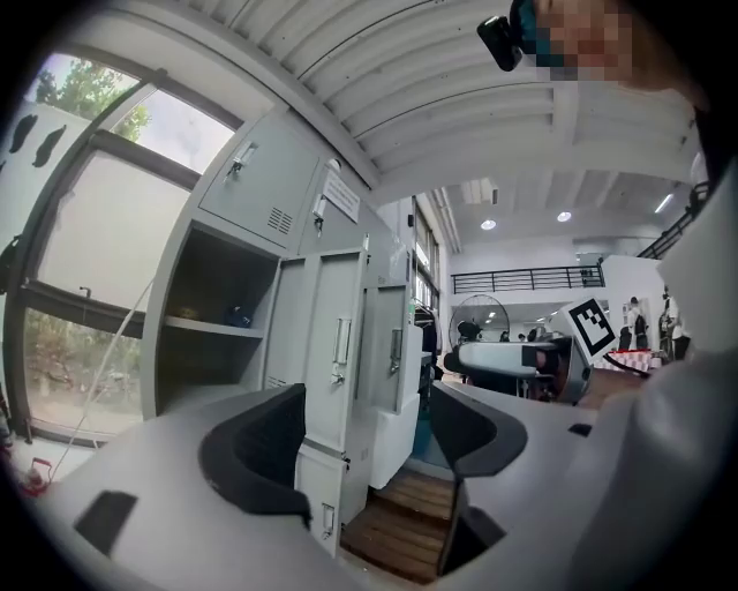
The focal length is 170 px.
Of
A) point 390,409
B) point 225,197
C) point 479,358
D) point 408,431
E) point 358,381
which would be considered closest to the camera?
point 479,358

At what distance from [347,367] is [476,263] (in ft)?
23.714

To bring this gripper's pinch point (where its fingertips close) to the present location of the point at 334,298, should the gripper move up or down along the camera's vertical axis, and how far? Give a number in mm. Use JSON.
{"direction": "up", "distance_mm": 52}

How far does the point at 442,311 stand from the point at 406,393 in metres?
5.071

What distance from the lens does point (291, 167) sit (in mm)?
470

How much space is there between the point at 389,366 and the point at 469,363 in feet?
1.378

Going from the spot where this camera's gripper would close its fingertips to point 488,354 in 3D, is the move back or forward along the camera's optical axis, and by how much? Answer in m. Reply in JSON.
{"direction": "forward", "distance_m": 0.029}

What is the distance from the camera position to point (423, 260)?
4441 millimetres

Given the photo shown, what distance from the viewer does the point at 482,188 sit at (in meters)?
3.852

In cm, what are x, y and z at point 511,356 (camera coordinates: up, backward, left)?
(-5.3, -12.8, -13.1)

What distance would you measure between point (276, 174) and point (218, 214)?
224 millimetres

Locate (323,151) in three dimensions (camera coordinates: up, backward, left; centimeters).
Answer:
(120.9, -117.7, 36.5)

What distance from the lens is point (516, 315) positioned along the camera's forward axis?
520.1cm

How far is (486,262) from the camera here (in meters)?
5.805

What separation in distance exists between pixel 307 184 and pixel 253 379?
2.217 ft

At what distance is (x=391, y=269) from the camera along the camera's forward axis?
104.1 centimetres

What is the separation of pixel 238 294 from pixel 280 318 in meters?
0.367

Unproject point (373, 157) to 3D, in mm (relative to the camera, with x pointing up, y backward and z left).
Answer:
(1450, -1523, -57)

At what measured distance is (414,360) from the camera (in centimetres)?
115.9

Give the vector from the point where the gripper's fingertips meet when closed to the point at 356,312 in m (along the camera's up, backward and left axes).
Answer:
(0.025, -0.228, 0.029)

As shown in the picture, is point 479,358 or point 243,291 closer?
point 479,358

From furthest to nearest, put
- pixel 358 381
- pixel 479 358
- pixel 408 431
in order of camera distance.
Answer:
1. pixel 408 431
2. pixel 358 381
3. pixel 479 358

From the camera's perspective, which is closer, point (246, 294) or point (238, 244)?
point (238, 244)

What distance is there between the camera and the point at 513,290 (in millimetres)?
5208

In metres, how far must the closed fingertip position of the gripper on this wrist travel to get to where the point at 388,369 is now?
0.461

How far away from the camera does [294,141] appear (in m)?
0.469

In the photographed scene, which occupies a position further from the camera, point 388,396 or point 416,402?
point 416,402
